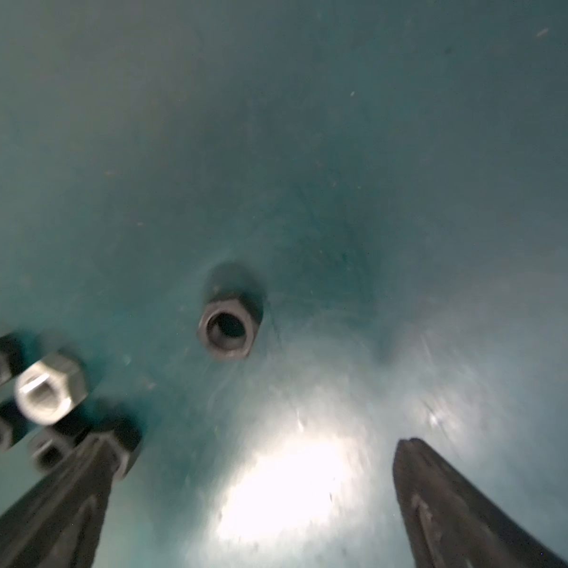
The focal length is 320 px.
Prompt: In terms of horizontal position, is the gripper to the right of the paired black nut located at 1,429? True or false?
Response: True

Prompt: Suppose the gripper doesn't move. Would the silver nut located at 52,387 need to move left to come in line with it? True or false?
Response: False

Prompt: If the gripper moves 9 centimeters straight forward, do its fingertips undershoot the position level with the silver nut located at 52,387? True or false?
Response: False

